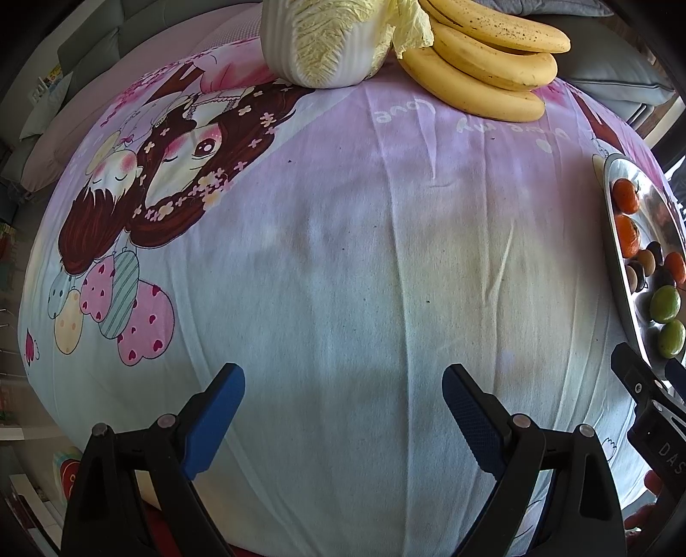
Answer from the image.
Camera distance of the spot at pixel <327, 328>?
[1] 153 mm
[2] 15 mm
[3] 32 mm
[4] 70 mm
1

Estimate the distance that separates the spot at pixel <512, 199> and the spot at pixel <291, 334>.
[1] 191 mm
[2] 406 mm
1

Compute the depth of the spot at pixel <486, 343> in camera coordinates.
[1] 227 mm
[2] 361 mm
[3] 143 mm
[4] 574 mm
3

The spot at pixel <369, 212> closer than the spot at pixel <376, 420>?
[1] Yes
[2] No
2

